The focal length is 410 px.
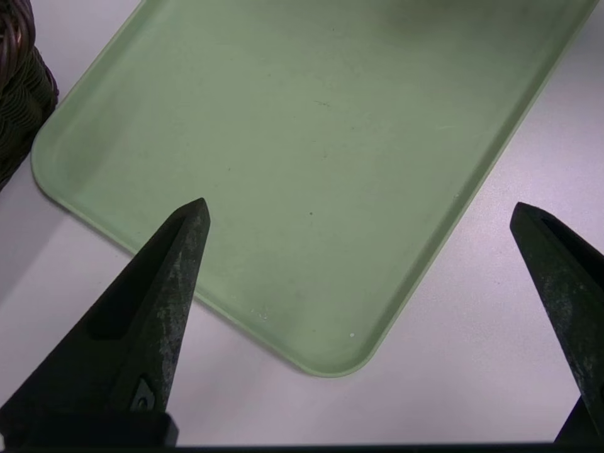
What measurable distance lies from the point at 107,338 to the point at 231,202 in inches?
8.38

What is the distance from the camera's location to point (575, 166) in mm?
282

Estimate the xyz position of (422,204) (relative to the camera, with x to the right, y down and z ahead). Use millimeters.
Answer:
(85, -15, 281)

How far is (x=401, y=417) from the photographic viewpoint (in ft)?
0.883

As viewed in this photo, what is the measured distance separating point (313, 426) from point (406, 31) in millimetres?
288

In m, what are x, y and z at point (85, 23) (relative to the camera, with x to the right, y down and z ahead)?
(-0.157, -0.148, 0.306)

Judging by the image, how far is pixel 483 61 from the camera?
0.291 metres

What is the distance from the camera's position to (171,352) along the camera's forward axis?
0.093m

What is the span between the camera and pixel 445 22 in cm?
29.5

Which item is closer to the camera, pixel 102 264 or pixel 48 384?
pixel 48 384

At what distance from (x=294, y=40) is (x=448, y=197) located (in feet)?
0.524

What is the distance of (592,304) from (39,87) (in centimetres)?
30.1

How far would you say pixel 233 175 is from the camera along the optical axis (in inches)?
11.36

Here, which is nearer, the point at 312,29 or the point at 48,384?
the point at 48,384

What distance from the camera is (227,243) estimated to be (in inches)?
11.16

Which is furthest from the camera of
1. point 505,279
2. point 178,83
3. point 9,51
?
point 178,83

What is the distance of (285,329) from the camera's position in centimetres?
27.6

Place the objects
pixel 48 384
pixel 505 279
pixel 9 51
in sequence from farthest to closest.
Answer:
pixel 505 279, pixel 9 51, pixel 48 384

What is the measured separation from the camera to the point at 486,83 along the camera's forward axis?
28.9 centimetres

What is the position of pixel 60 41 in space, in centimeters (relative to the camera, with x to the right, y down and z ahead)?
(-17.5, -13.4, 30.6)

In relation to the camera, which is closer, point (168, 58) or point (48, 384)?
point (48, 384)

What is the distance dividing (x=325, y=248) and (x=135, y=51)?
19.7 centimetres

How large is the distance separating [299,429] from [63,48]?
0.317 metres
